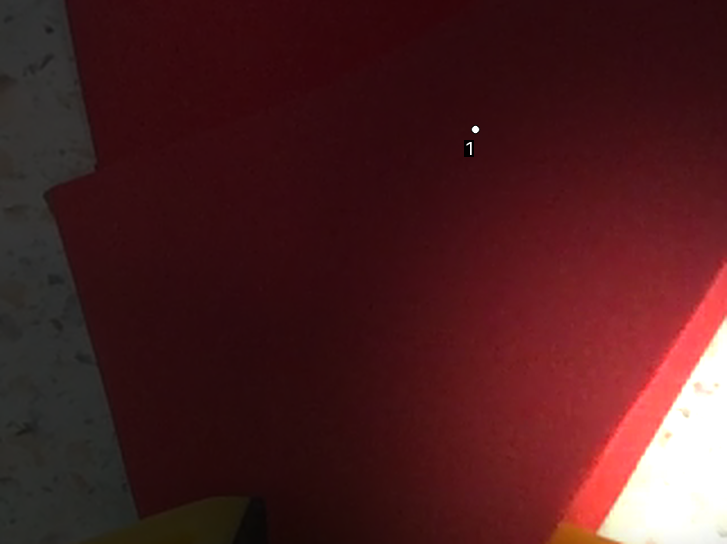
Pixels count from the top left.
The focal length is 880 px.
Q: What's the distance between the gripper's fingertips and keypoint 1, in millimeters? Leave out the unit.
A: 45
